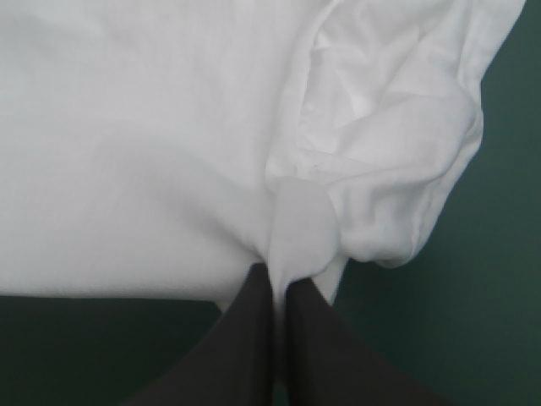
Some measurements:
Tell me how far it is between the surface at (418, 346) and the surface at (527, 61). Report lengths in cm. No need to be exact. 16 centimetres.
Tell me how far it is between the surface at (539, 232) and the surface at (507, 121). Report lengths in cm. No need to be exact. 6 centimetres.
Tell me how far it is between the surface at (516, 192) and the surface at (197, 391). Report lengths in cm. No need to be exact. 21 centimetres.
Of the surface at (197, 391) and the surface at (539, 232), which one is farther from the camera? The surface at (539, 232).
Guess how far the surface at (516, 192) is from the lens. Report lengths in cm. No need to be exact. 22 centimetres.
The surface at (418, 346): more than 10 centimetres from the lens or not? Yes.
